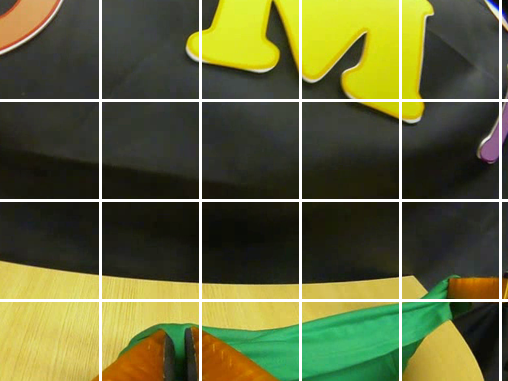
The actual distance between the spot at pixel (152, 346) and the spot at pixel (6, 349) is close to 22.1 cm.
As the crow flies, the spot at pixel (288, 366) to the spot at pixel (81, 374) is 19.3 cm.
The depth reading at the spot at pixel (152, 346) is 8.6 cm.
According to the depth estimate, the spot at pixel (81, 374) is 14.1 cm from the camera.
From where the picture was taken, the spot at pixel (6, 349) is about 11.7 cm away.
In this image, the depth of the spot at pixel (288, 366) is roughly 17.3 cm.
